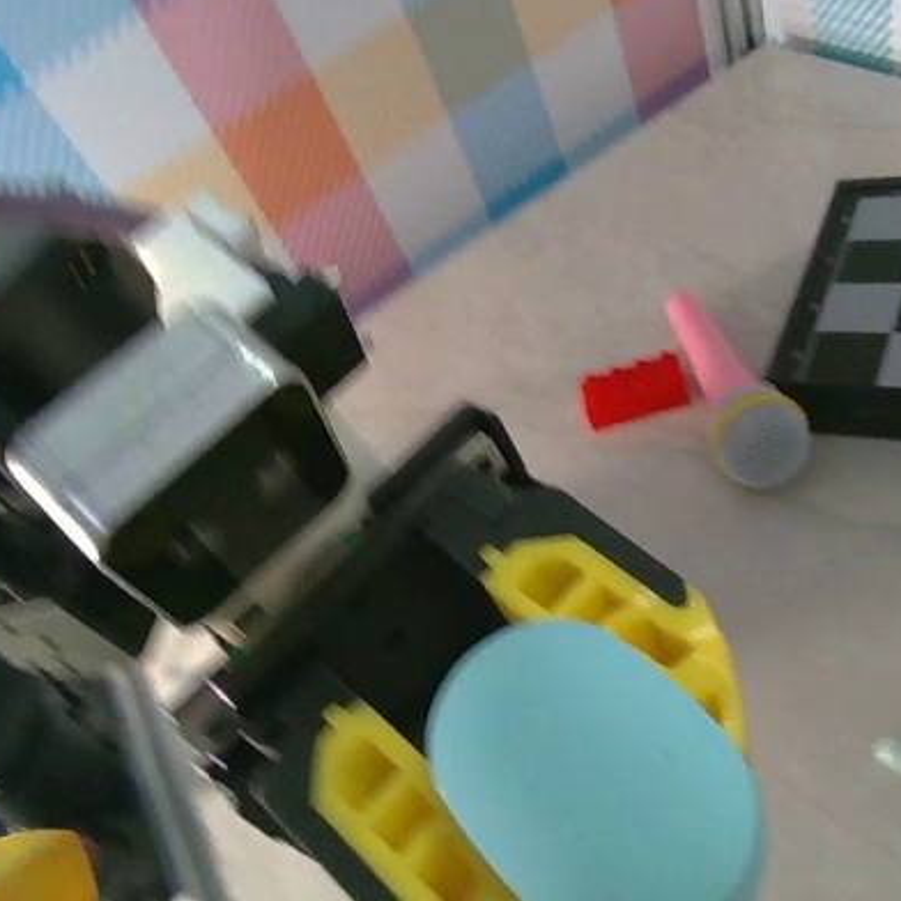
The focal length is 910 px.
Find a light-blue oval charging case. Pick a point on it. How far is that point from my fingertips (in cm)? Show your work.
Where the fingertips would meet: at (525, 877), depth ≈ 9.3 cm
Light-blue oval charging case: at (601, 791), depth ≈ 13.6 cm
Ahead = object depth − fingertip depth = 13.6 − 9.3 = 4.3 cm
Right of the fingertips ≈ 1.2 cm
Down from the fingertips ≈ 0.3 cm
Straight-line distance = √(ahead² + right² + down²) = √(4.3² + 1.2² + 0.3²) = 4.5 cm
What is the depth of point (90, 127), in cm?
62.1
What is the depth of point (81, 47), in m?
0.594
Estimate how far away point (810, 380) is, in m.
0.483
